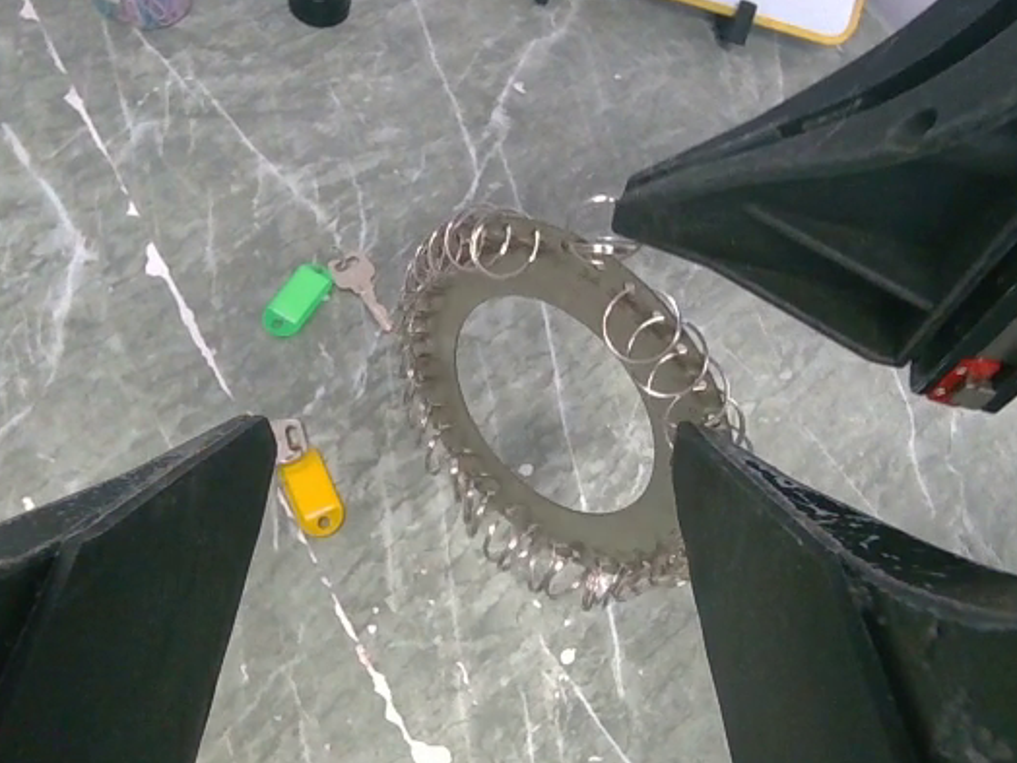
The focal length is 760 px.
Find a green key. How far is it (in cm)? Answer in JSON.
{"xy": [295, 299], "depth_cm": 41.4}
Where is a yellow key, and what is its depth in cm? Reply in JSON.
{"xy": [311, 492], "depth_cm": 37.5}
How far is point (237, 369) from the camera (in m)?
0.395
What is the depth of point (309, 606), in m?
0.356
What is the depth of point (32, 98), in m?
0.434
